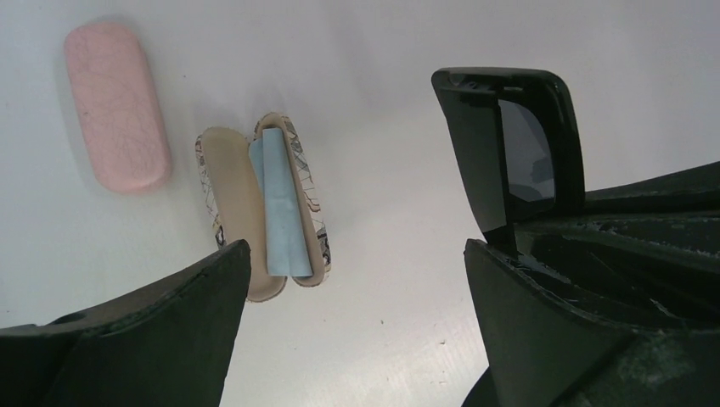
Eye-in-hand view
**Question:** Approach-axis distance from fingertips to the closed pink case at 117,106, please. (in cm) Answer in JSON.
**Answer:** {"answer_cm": 18.7}

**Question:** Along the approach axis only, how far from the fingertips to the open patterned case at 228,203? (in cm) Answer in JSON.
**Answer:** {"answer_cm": 11.9}

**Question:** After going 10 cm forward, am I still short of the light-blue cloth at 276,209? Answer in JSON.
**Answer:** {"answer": true}

